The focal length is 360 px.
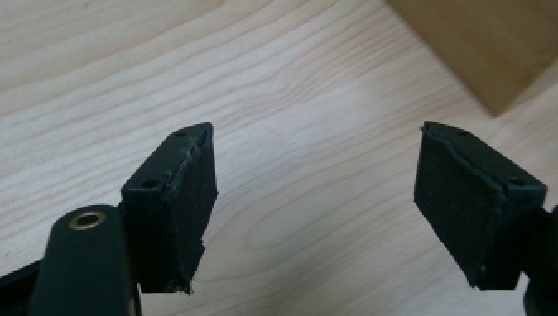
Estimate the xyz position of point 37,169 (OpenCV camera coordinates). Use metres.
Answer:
(-0.095, 0.005, 0.145)

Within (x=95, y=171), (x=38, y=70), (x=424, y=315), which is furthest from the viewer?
(x=38, y=70)

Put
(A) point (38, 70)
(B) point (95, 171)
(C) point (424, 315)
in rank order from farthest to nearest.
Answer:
(A) point (38, 70) → (B) point (95, 171) → (C) point (424, 315)

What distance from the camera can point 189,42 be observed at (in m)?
0.174

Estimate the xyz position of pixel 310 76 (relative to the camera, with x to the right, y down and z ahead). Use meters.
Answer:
(0.015, -0.038, 0.166)

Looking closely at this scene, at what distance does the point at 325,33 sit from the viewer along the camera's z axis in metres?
0.177

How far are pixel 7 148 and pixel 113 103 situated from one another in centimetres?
4.4

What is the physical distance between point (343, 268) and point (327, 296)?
12mm

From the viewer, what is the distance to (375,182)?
0.145 metres

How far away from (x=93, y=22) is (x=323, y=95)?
11.8 centimetres

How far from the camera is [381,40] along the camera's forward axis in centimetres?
17.6

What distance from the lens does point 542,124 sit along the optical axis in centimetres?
15.9

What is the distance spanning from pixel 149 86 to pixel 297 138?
2.75 inches

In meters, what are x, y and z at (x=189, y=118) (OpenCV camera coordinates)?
(-0.038, -0.017, 0.156)

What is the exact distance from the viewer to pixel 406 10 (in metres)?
0.177

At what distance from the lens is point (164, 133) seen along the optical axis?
0.152 meters

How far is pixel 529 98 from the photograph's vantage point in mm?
162

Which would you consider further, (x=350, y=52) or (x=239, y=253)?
(x=350, y=52)

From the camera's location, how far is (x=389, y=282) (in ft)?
0.423

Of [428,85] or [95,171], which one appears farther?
[428,85]

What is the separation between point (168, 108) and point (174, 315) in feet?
0.274

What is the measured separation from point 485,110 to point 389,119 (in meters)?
0.046

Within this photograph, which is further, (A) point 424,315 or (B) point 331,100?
(B) point 331,100
